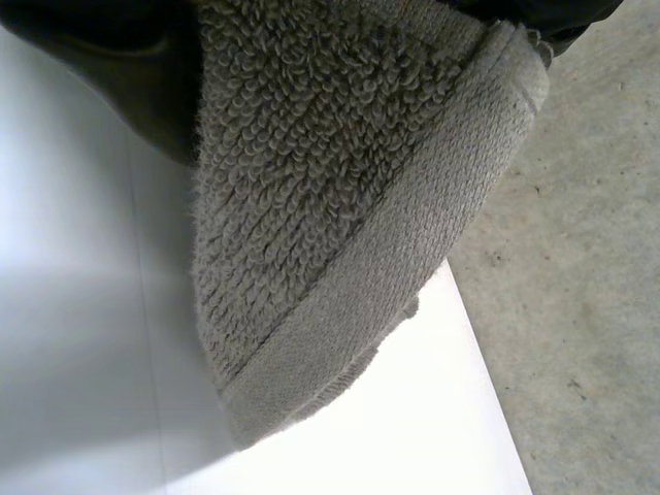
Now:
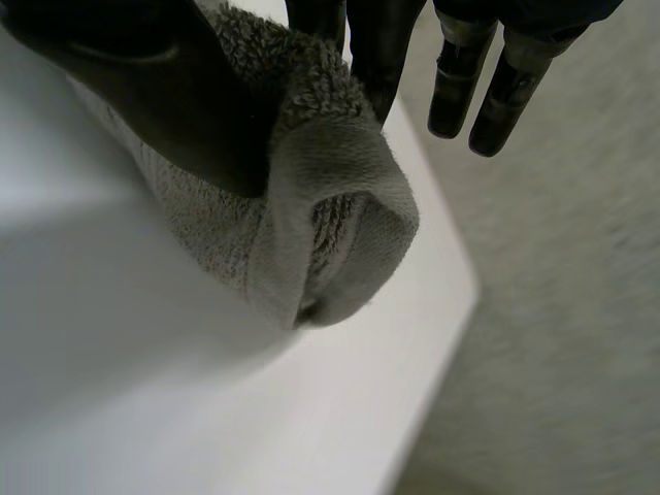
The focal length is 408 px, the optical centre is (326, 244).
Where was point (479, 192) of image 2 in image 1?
[564, 458]
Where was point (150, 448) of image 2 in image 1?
out of view
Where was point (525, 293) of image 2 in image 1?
out of view
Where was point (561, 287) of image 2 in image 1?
out of view
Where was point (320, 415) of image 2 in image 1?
out of view
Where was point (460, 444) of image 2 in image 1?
out of view
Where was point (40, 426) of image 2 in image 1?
out of view
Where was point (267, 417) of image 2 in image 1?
out of view
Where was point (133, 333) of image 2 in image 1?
out of view
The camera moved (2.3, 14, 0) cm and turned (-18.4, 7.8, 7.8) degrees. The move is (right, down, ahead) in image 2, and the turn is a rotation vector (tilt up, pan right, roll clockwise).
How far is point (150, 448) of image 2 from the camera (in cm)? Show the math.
In image 1: out of view, so can't triangulate
Depth by eye ≈ 22.5 cm
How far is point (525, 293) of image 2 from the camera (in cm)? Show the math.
In image 1: out of view, so can't triangulate
Depth by eye ≈ 64.5 cm
